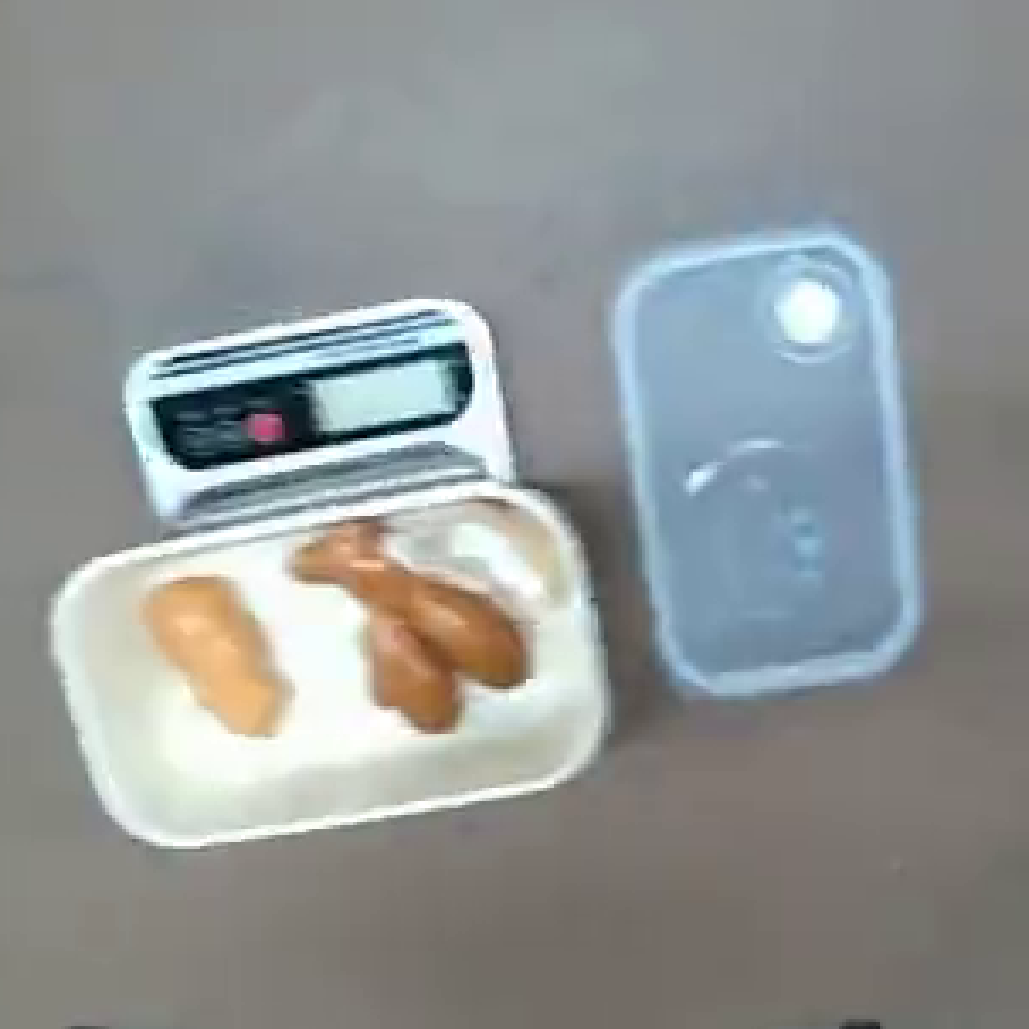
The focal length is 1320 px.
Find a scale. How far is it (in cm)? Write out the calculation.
Location: (368, 402)
Endpoints: (133, 441), (495, 384)
Span in the image = √((495 − 133)² + (441 − 384)²) = 366 px
Real span ≈ 15.3 cm
Distance from the camera = focal length × real span / span in the image = 1320 × 15.3 / 366 = 55.2 cm
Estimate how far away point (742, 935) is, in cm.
61.8
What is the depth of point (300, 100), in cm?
52.4
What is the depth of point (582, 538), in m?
0.568
